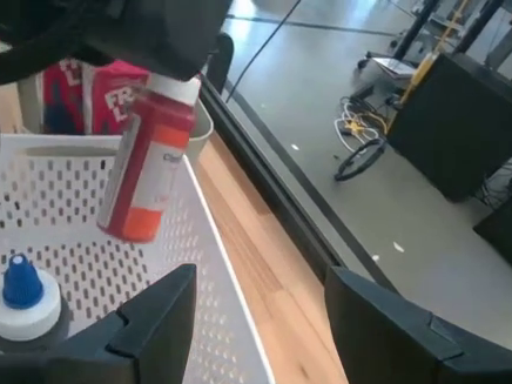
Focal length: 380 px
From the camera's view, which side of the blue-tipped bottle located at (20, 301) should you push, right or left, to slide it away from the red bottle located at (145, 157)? right
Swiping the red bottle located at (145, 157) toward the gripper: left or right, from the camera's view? right
